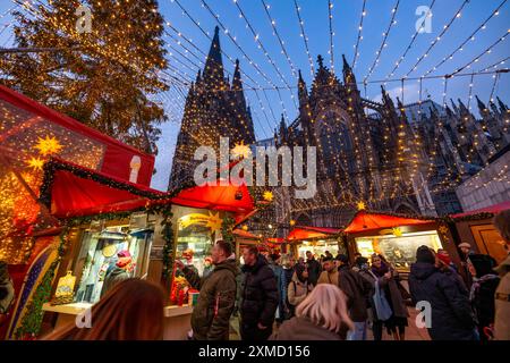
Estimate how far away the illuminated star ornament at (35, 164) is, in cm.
402.1
